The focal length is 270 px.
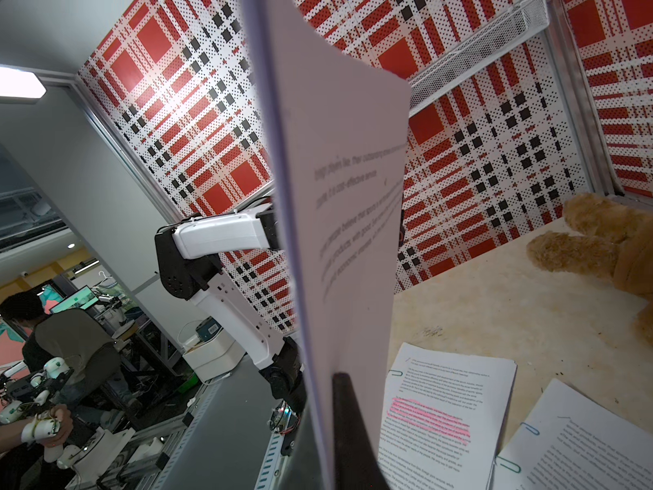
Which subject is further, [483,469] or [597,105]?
[597,105]

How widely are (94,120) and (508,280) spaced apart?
1.117 meters

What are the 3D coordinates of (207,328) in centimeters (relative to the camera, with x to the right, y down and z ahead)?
(-41.1, 26.7, 95.2)

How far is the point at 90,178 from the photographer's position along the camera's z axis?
0.874 m

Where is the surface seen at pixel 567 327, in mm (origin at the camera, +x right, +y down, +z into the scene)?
(381, 122, 431)

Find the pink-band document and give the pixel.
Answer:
[443, 407]

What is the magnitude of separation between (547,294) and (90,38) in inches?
46.65

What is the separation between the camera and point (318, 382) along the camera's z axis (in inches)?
2.63

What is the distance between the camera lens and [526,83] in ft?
1.959

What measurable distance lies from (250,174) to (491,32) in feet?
2.070

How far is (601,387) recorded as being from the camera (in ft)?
1.143

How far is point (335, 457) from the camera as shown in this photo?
0.062 meters

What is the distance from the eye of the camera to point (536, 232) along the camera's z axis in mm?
657

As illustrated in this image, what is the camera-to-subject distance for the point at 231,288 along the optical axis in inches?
21.55

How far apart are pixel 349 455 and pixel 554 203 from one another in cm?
85.5

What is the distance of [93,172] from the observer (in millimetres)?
863

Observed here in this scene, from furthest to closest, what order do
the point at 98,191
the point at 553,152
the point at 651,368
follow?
the point at 98,191 → the point at 553,152 → the point at 651,368

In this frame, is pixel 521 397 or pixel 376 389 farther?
pixel 521 397

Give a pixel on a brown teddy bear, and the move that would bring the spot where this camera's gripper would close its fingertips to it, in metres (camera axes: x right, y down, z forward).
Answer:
(634, 262), offset (0.424, -0.026, 0.279)
